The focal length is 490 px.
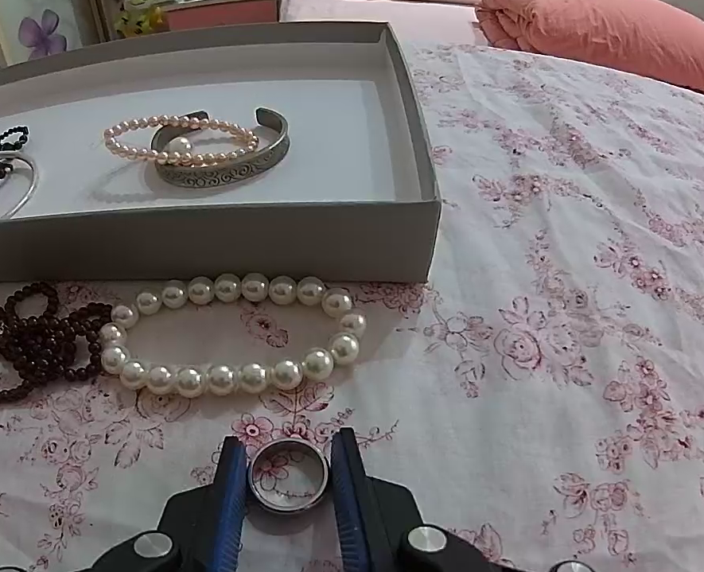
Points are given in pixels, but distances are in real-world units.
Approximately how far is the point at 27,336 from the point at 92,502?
0.067m

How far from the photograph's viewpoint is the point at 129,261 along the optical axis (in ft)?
0.520

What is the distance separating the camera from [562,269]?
7.08 inches

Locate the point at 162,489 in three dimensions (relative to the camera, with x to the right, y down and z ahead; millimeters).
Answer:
(-50, 54, 116)

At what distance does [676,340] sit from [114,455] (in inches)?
7.78

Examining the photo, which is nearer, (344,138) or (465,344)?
(465,344)

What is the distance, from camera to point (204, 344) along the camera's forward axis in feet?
0.495

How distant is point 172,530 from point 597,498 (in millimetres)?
111

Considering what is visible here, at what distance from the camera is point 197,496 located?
0.089 meters

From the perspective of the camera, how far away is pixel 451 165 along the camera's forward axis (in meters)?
0.227

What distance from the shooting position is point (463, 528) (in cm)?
11.2

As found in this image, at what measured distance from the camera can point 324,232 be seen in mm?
151

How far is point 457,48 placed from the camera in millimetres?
357

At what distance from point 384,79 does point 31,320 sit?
0.234 metres

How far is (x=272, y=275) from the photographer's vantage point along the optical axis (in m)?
0.165

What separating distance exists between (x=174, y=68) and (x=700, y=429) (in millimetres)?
350

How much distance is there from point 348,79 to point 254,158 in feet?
0.387

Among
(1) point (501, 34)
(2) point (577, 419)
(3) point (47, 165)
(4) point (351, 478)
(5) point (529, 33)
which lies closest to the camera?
(4) point (351, 478)

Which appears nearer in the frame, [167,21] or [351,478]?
[351,478]

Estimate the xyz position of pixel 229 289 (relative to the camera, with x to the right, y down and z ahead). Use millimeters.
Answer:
(-41, 1, 161)

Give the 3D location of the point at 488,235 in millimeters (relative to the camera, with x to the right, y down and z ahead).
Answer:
(55, -21, 192)

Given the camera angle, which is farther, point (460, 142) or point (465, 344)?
point (460, 142)

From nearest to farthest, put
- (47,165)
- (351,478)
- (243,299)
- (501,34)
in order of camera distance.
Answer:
(351,478)
(243,299)
(47,165)
(501,34)
